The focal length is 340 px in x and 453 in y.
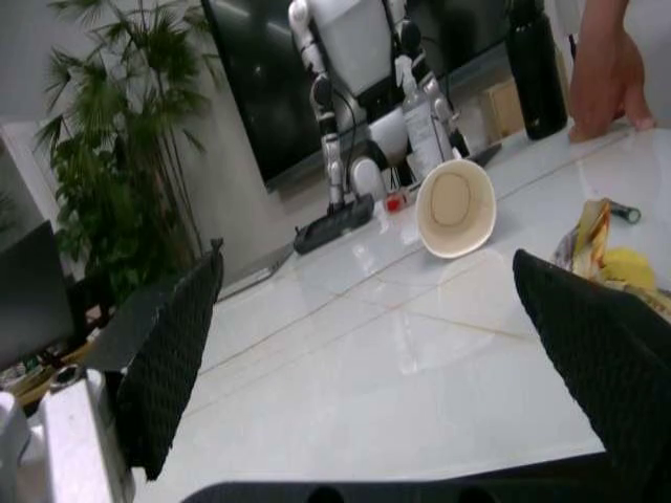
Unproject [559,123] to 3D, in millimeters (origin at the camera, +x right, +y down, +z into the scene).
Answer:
(446, -188, 650)

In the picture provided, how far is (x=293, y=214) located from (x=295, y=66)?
901 mm

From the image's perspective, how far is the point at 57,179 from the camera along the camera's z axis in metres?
2.679

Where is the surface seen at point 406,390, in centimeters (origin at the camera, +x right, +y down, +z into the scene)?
(5.9, 7.9, 26.0)

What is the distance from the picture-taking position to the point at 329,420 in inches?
10.73

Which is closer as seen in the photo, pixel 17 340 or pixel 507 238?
pixel 507 238

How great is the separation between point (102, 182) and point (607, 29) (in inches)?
112.61

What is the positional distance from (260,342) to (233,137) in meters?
2.576

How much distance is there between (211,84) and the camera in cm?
275.0

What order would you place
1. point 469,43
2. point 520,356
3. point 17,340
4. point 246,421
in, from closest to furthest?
point 520,356 → point 246,421 → point 17,340 → point 469,43

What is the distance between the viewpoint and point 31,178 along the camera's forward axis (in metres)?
2.686

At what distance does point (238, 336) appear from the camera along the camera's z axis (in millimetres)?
563

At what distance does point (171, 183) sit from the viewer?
291.9 centimetres

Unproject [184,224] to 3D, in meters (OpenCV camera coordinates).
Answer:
(-1.256, -0.180, 2.939)

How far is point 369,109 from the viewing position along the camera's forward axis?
113.1cm

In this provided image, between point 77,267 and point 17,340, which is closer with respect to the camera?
point 17,340

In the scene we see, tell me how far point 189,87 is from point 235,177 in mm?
628

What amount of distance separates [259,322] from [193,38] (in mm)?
2602

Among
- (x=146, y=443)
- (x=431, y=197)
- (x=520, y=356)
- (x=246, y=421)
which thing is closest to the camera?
(x=146, y=443)

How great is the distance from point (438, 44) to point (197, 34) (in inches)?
70.31

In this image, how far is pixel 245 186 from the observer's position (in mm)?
2929

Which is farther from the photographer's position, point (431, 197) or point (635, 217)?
point (431, 197)

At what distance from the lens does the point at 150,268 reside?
2710 millimetres
